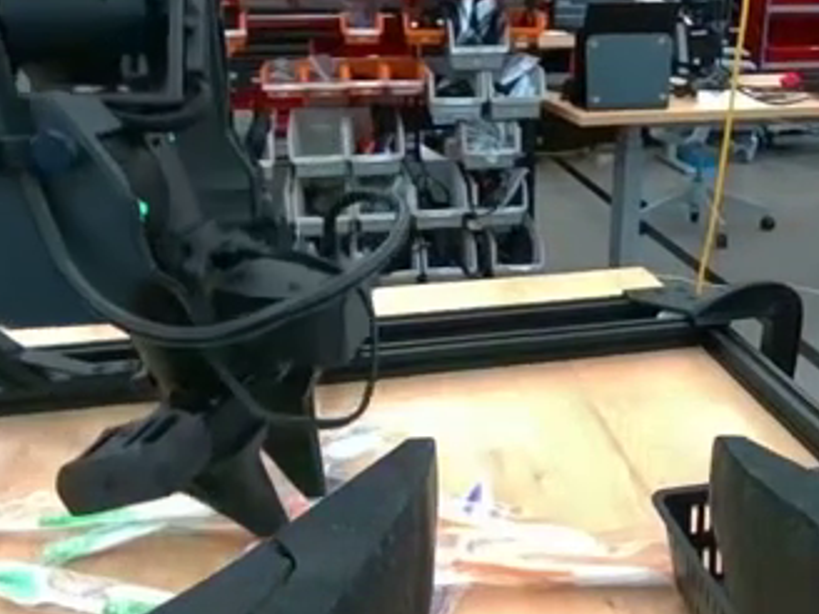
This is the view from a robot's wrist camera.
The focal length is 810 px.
<question>The toothbrushes at (68, 552): how far above or below the gripper axis, as the wrist camera sees it?
(A) 8 in down (B) 8 in up</question>
<answer>A</answer>
<question>What forward advance puts the fingertips level with the toothbrushes at (68, 552)?
(A) 21 in (B) 5 in (C) 10 in</question>
<answer>C</answer>
<question>Looking down from my wrist, is the toothbrushes at (68, 552) off to my left?
(A) No (B) Yes</question>
<answer>B</answer>
